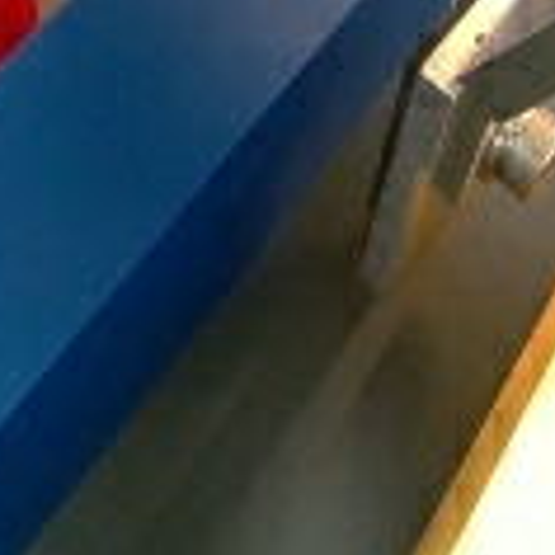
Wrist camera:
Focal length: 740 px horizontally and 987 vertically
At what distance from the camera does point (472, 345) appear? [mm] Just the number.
148
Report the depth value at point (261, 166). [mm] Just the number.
128
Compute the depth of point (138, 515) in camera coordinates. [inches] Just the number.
5.0
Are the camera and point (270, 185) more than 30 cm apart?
no
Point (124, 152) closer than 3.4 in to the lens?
no
